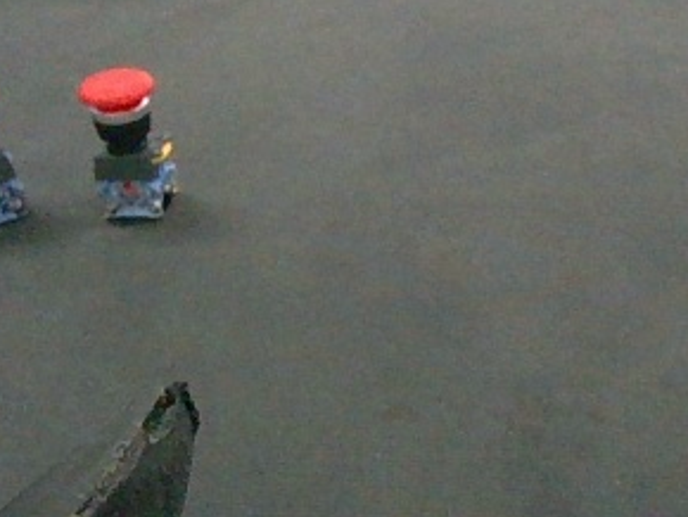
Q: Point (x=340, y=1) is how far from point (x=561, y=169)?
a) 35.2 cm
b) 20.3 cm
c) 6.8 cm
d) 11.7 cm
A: a
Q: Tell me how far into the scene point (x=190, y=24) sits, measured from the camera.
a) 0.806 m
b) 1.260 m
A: a
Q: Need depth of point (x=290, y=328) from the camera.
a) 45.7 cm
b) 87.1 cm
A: a
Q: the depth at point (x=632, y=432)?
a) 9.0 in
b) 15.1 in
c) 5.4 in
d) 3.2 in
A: b
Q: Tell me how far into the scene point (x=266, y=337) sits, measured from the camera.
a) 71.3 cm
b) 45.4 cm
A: b
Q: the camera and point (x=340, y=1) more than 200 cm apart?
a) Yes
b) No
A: b
